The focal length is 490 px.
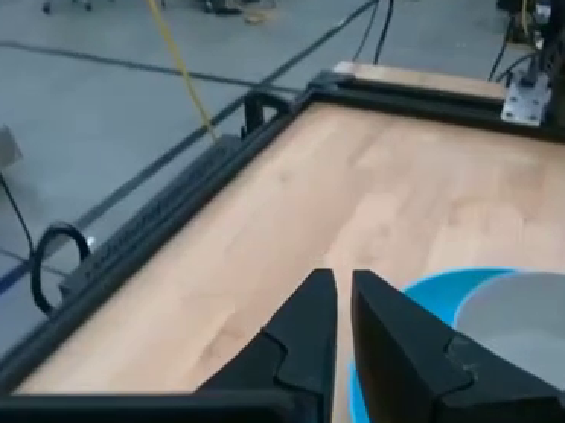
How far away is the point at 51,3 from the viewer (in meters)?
4.671

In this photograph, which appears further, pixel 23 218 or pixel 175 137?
pixel 175 137

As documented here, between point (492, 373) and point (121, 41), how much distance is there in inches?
160.86

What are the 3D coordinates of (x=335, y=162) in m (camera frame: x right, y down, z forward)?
(0.069, -0.063, 0.630)

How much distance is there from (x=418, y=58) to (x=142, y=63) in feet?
5.990

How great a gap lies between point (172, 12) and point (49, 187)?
2629 mm

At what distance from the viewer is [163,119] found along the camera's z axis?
268.0cm

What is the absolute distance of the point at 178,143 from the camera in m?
2.457

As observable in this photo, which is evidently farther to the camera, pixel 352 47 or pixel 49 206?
pixel 352 47

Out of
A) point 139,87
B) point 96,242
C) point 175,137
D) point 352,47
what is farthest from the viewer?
point 352,47

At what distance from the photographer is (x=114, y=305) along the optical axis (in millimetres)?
454

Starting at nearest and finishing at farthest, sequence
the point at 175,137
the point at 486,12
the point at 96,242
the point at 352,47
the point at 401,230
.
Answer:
the point at 401,230
the point at 96,242
the point at 175,137
the point at 352,47
the point at 486,12

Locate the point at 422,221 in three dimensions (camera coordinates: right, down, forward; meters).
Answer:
(0.150, 0.011, 0.524)

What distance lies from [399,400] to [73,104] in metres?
3.158

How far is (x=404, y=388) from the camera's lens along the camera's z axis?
7.0 cm

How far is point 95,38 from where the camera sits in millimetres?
3831

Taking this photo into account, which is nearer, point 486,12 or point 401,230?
point 401,230

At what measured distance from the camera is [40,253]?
1.436 meters

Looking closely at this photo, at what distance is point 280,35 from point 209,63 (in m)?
0.662

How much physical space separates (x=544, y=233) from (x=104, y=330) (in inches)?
17.15

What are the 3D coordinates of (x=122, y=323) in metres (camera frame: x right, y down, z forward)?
(-0.140, 0.098, 0.435)

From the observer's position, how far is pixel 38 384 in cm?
39.0

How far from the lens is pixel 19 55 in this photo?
11.919 ft
